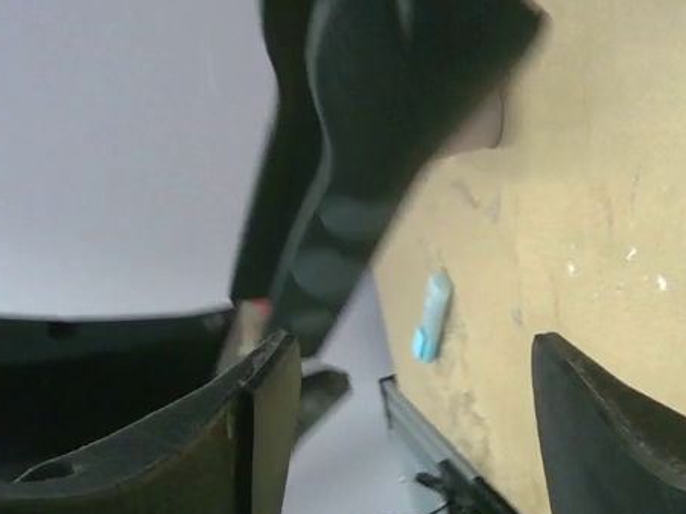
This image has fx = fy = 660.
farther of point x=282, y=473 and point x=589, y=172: point x=589, y=172
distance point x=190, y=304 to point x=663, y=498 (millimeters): 713
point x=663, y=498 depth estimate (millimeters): 66
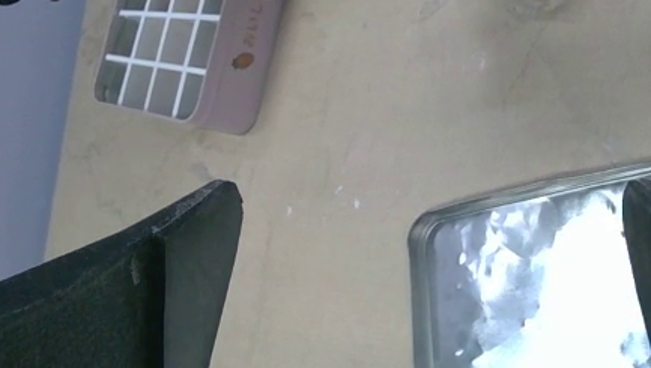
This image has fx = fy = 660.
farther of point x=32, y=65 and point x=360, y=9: point x=32, y=65
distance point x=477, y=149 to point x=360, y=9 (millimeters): 163
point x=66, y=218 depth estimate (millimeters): 798
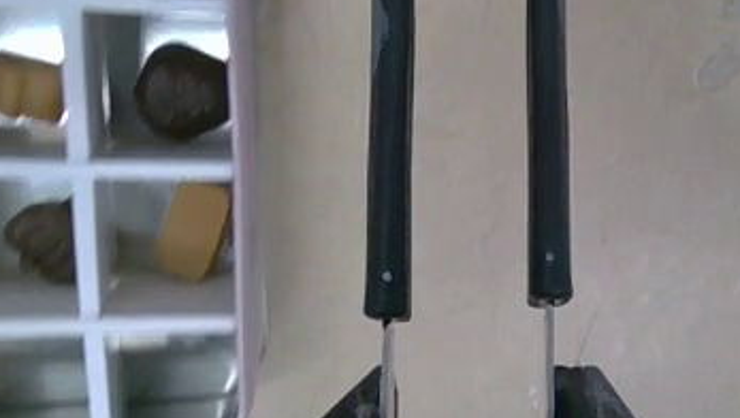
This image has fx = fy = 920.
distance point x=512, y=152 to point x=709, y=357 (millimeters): 115
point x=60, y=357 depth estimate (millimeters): 334
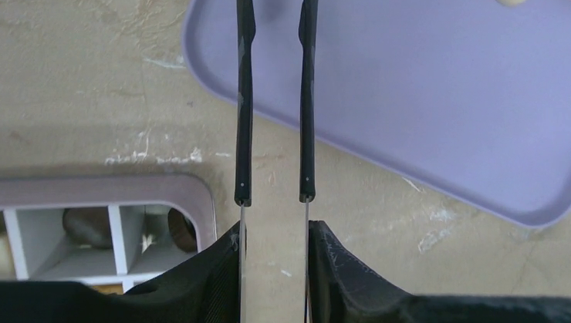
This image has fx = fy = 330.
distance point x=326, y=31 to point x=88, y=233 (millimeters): 189
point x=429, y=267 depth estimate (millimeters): 258
